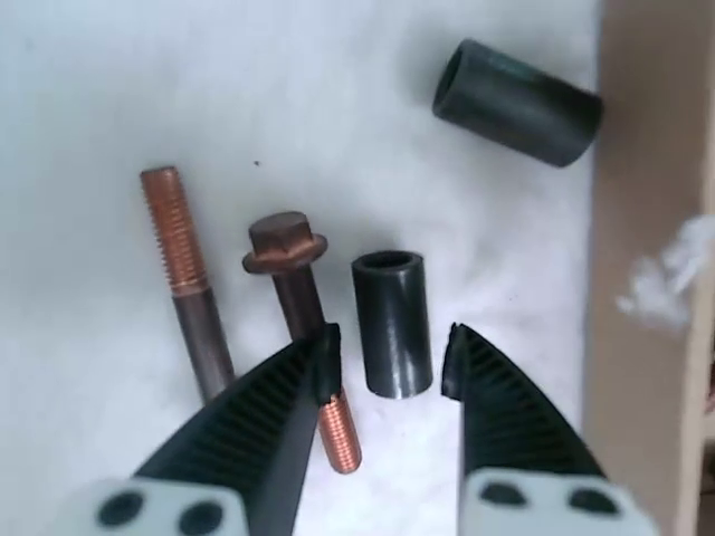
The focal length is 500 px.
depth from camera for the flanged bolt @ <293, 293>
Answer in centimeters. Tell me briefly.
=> I'd estimate 12.1 centimetres.
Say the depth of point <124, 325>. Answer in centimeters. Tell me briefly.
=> I'd say 12.9 centimetres.
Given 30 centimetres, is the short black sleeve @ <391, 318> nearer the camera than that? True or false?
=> True.
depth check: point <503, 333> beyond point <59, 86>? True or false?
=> True.
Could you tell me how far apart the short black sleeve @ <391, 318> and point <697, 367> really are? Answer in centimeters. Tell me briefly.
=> Close to 6.5 centimetres.
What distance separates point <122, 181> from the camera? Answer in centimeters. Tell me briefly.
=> 11.9 centimetres or so.
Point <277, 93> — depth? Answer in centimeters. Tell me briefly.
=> Somewhere near 11.8 centimetres.
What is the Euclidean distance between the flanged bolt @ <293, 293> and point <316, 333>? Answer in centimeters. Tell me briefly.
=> Looks like 1.1 centimetres.
